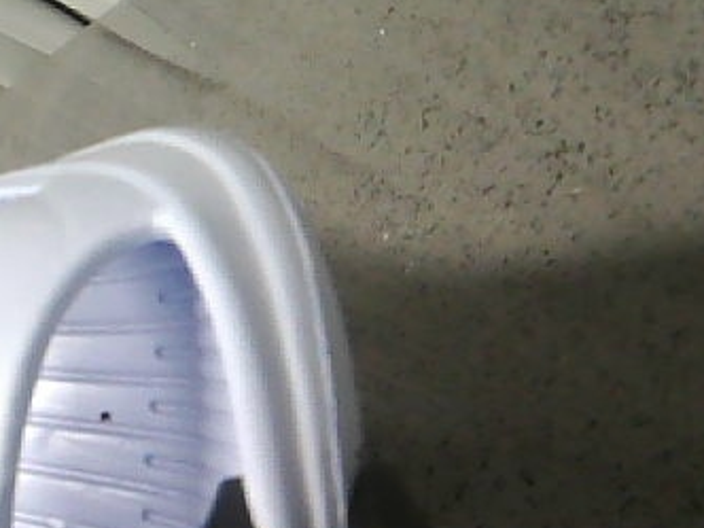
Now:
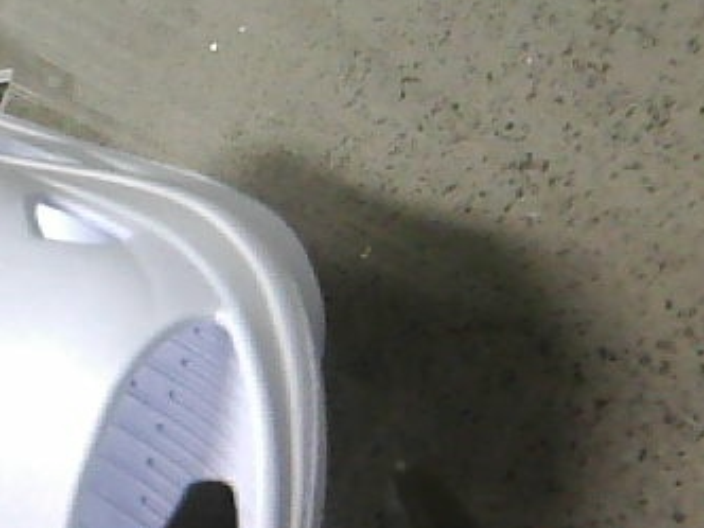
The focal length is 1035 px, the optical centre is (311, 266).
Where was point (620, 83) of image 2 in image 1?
[643, 61]
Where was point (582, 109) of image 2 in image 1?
[609, 91]
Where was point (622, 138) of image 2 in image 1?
[654, 105]
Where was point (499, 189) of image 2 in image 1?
[538, 178]
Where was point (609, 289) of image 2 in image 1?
[664, 233]
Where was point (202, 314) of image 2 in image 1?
moved
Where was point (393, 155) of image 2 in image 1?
[423, 176]
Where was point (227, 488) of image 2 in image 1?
on the gripper
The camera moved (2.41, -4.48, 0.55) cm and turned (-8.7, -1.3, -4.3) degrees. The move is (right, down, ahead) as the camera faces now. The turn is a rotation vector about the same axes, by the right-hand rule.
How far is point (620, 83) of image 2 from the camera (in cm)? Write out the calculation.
Same point in image 1: (643, 61)
Lens distortion: small
Without the rotation = (643, 61) rotated by (8.7, 1.3, 4.3) degrees = (705, -83)
Shift in y = -83 − 83 = -166 px
Pixels from centre = -83 − 266 = -349 px
Depth = (focal length × move down − pixels from centre × move ahead) / shift = (1035 × (-4.48) − (-349) × 0.55) / (-166) = (-4636.8 − (-191.95)) / (-166) = -4444.85 / (-166) = 26.8 cm
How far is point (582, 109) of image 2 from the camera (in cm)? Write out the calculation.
Same point in image 1: (609, 91)
Lens distortion: small
Without the rotation = (609, 91) rotated by (8.7, 1.3, 4.3) degrees = (665, -53)
Shift in y = -53 − 109 = -162 px
Pixels from centre = -53 − 266 = -319 px
Depth = (focal length × move down − pixels from centre × move ahead) / shift = (1035 × (-4.48) − (-319) × 0.55) / (-162) = (-4636.8 − (-175.45)) / (-162) = -4461.35 / (-162) = 27.5 cm
